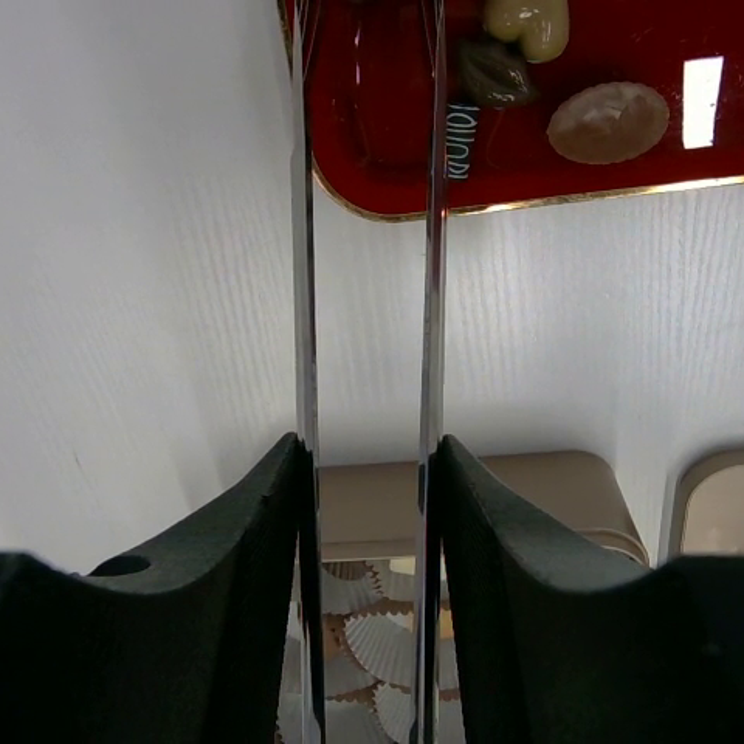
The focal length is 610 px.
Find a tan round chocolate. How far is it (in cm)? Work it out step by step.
Position in the image: (609, 123)
Opposite edges: (551, 123), (667, 123)
Apparent size = 667 − 551 = 116 px
True size ≈ 3.6 cm
Distance = focal length × true size ÷ apparent size = 610 × 3.6 ÷ 116 = 18.9 cm
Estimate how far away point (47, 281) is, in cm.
25.8
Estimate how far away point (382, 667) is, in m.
0.317
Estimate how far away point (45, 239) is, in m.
0.249
